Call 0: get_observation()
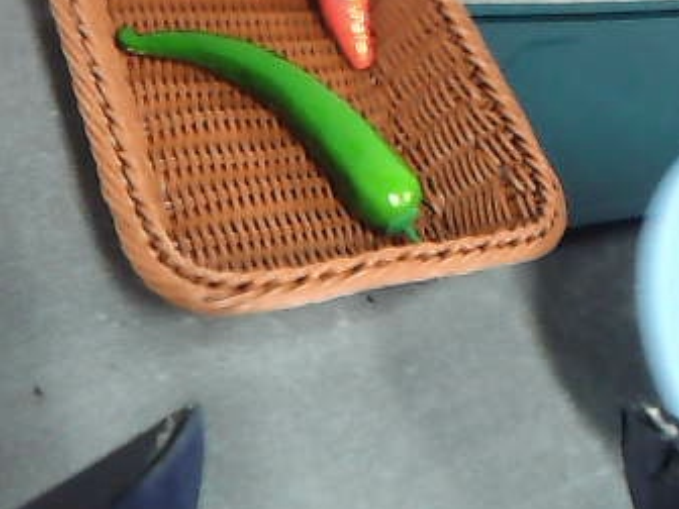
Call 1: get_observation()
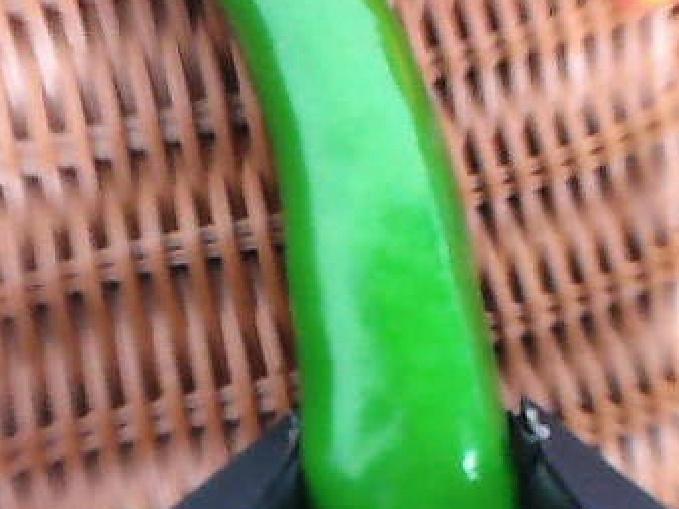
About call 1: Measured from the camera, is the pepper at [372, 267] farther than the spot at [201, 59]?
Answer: Nope
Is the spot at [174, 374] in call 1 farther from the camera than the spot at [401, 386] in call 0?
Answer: Nope
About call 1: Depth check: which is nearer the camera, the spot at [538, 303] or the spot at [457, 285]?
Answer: The spot at [457, 285]
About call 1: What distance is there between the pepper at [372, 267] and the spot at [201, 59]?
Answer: 0.063 m
